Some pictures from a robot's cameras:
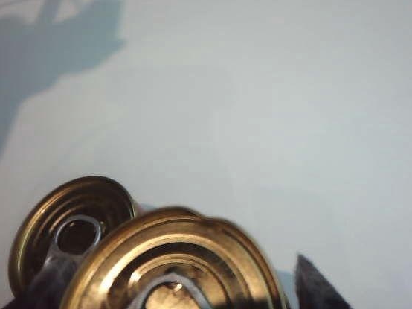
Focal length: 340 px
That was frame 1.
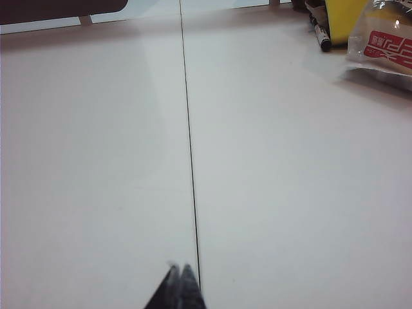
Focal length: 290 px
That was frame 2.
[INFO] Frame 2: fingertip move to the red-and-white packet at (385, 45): 20 cm right, then 1 cm up, then 29 cm forward
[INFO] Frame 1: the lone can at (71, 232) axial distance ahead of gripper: 3 cm
